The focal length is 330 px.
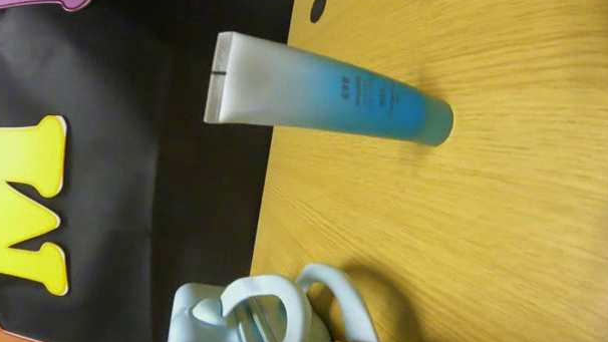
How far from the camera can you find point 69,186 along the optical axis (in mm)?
403

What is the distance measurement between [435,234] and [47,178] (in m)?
0.522

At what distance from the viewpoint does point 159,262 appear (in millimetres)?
454

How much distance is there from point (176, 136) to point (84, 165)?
155 millimetres

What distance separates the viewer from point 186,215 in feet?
1.530

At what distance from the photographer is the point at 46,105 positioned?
0.378 metres

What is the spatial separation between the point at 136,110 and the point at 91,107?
75 millimetres

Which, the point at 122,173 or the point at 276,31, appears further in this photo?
the point at 276,31

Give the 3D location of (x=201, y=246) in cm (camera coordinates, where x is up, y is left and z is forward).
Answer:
(-13.4, 16.3, 47.8)

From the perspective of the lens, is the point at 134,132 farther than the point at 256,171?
No

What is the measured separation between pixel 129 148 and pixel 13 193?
0.753 feet

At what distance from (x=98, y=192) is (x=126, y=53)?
25.3cm

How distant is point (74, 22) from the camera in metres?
0.378

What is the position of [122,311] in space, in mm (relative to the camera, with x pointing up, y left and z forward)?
(-268, 308, 436)

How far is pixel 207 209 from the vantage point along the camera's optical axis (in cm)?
47.8

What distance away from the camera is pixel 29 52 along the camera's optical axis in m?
0.352

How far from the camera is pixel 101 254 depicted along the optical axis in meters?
0.423

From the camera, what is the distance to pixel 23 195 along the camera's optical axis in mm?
372

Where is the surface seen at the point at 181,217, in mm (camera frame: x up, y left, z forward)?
(-78, 189, 464)

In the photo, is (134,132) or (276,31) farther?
(276,31)

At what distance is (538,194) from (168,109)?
46.8 centimetres
